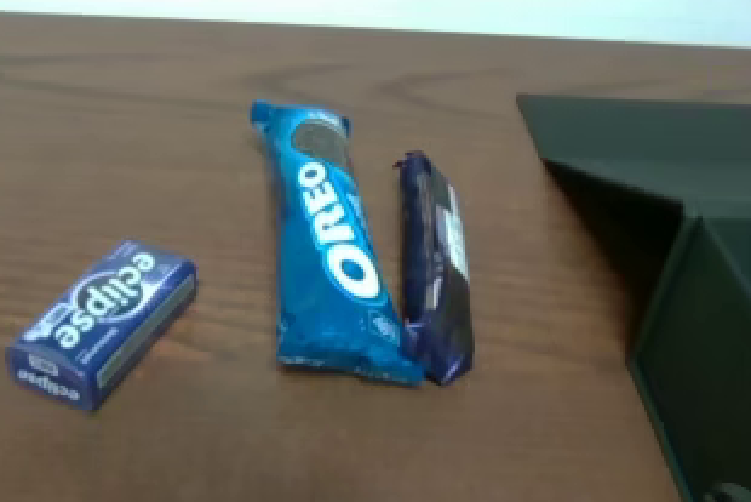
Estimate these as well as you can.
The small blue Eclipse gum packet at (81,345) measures 4 centimeters across.
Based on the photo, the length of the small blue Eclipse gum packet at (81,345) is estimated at 8 centimeters.
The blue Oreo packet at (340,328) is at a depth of 30 centimeters.
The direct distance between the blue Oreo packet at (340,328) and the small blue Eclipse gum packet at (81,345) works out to 10 centimeters.
